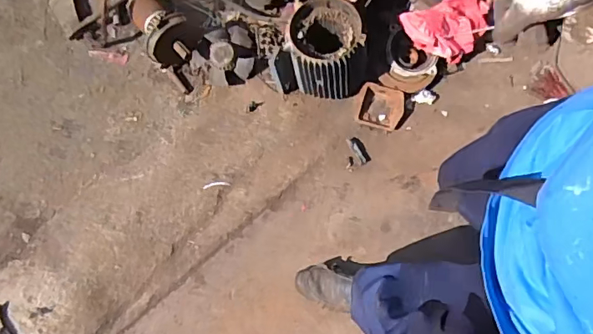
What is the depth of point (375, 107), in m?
1.365
